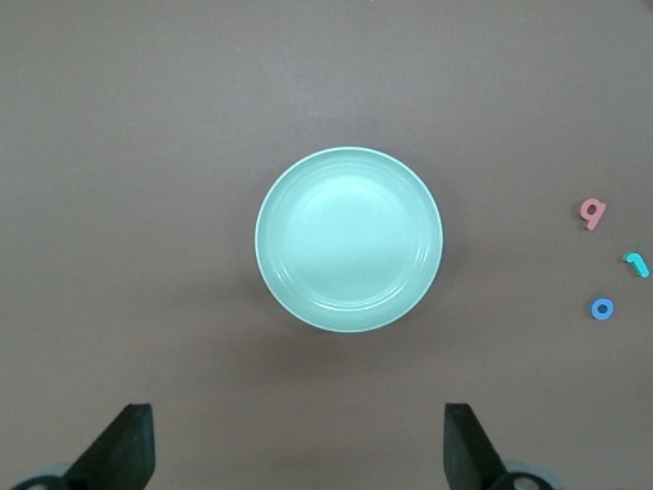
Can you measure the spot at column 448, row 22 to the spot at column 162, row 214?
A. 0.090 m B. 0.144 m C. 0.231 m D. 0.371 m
D
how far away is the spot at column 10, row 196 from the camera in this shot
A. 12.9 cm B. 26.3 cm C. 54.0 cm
C
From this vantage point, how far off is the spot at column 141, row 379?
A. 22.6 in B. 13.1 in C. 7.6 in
A
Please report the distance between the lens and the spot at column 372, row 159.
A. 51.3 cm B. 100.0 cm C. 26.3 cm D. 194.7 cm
A
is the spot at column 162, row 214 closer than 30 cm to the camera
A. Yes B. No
B
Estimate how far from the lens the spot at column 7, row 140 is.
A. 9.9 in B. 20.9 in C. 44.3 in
B
